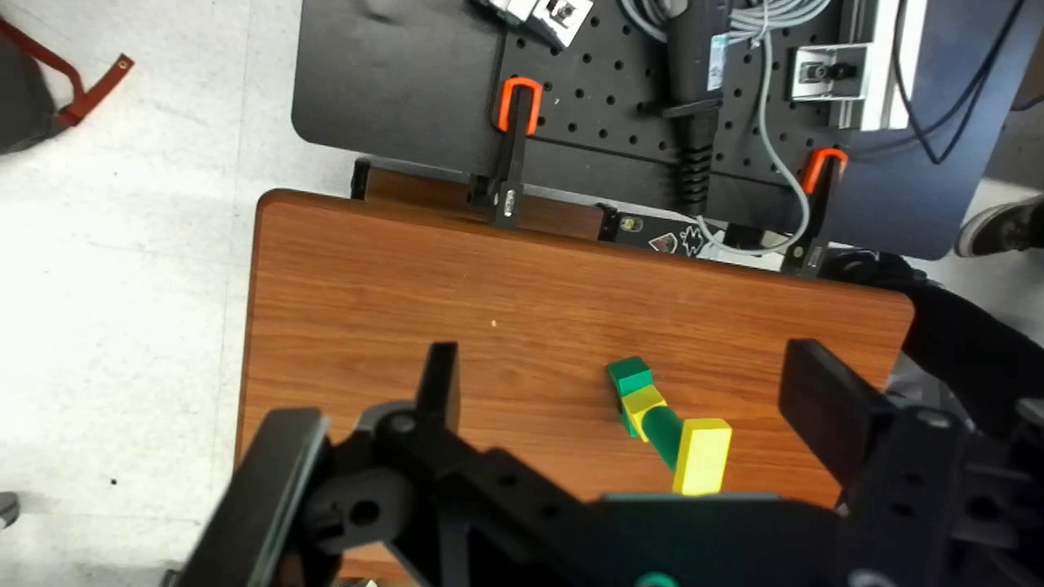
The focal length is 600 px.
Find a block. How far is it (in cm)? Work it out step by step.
Position in the image: (708, 430)
Edges: (678, 453), (726, 460)
Size in the image = √((726 - 678)² + (460 - 453)²) = 49 px
Physical size ≈ 3.3 cm
Distance from the camera = focal length × physical size / size in the image = 600 × 3.3 / 49 = 40.4 cm
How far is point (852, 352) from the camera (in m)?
0.588
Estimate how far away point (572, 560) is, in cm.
7.3
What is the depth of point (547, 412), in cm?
54.4
